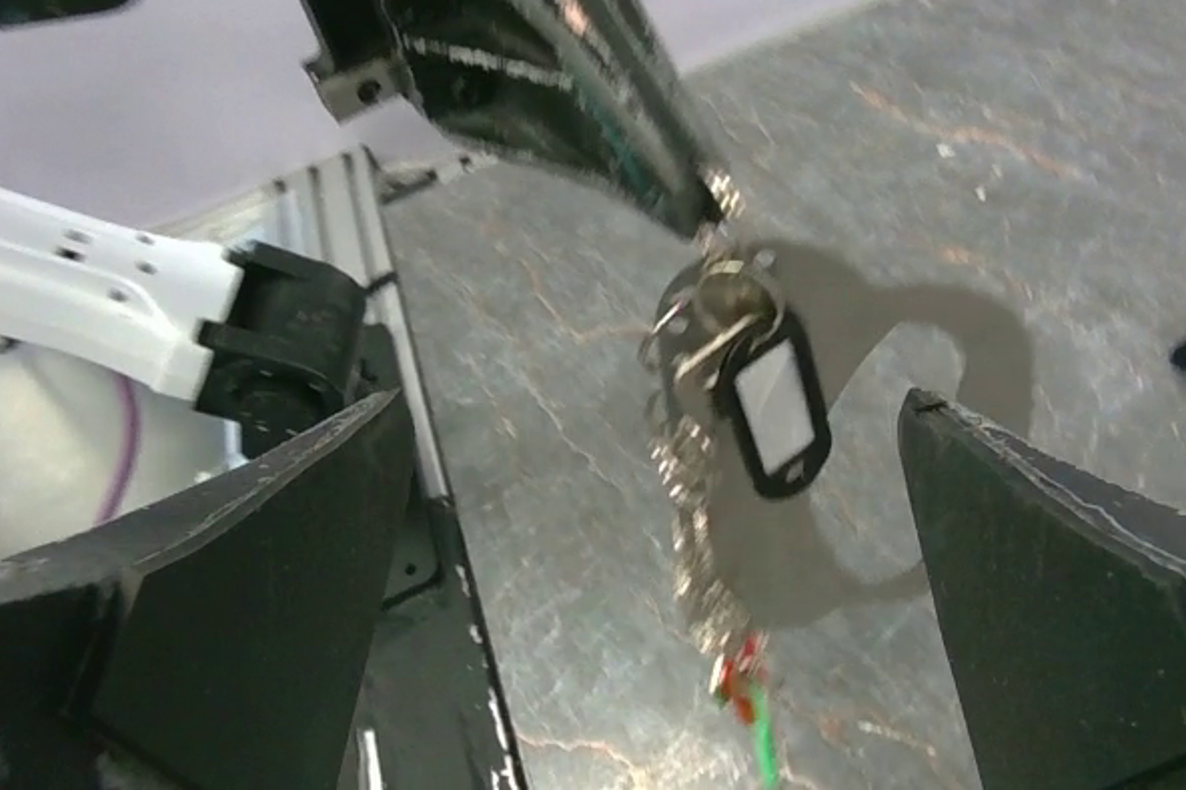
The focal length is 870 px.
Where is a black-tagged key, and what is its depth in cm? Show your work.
Position in the image: (770, 400)
Opposite edges: (734, 430), (821, 387)
Apparent size = √((821 - 734)² + (430 - 387)²) = 97 px
Real size ≈ 2.0 cm
Depth = focal length · real size / apparent size = 870 · 2.0 / 97 = 17.9 cm
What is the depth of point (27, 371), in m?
0.629
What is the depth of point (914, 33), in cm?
67.8
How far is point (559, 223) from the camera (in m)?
0.619
